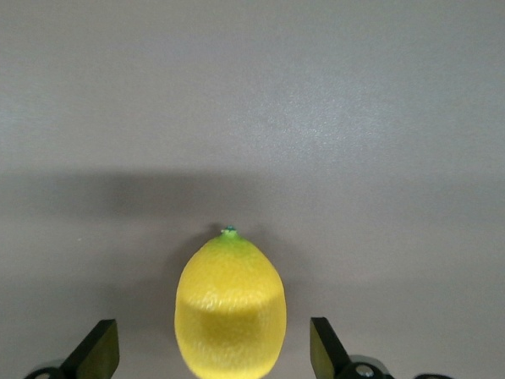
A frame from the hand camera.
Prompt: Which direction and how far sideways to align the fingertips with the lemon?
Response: About 0.008 meters right.

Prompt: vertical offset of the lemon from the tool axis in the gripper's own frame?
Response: A correction of 0.012 meters up.

